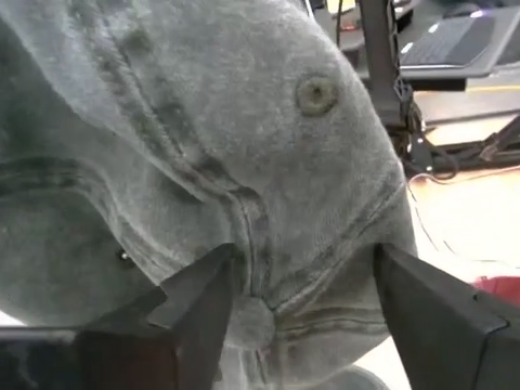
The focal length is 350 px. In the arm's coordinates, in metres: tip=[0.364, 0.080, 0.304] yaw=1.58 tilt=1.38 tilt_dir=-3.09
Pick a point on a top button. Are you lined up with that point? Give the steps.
Top button: at (317, 94)
Spot straight below the gripper: (308, 259)
Error right in the picture ≈ 0.012 m
Error up in the picture ≈ 0.008 m
Picture right, in the arm's axes = (cos(yaw), sin(yaw)) = (cos(1.58), sin(1.58)) = (-0.009, 1.000)
Picture up, in the arm's axes = (-sin(yaw), cos(yaw)) = (-1.000, -0.009)
Move = error right · picture right + error up · picture up = 0.012 · (-0.009, 1.000) + 0.008 · (-1.000, -0.009) = (-0.008, 0.012) m
Goal = tip + move = (0.364, 0.080) + (-0.008, 0.012) = (0.356, 0.092) m
Distance to move = √((-0.008)² + 0.012²) = 0.014 m
Lined up (within 0.02 m)? 0.014 < 0.02, so yes
